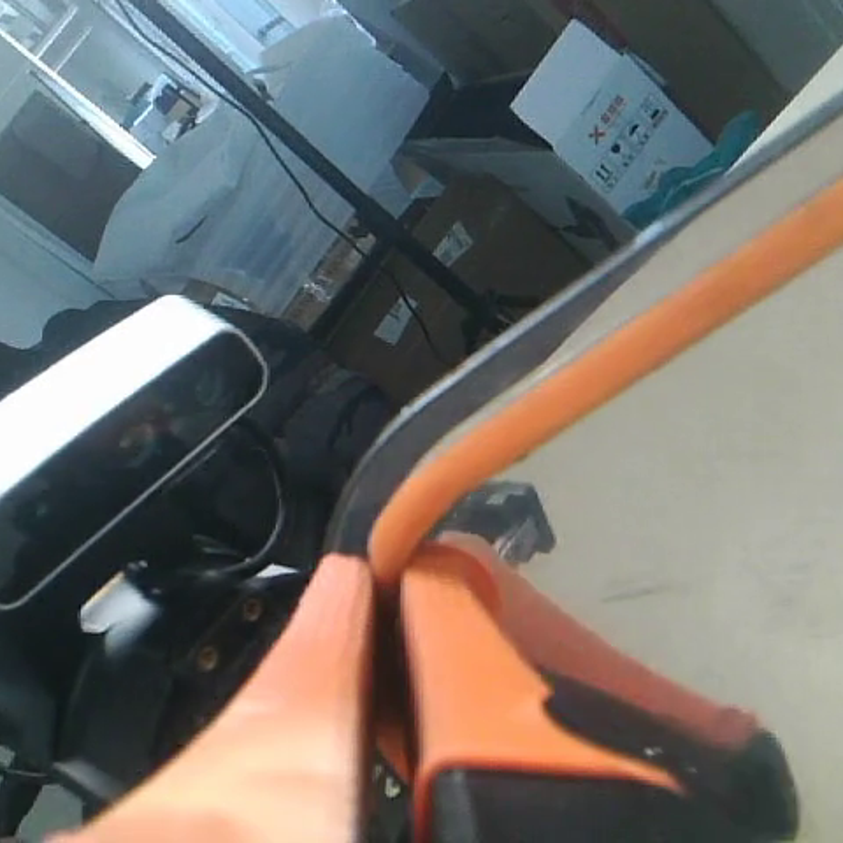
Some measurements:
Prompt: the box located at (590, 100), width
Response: 0.21 m

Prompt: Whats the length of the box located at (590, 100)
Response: 0.31 m

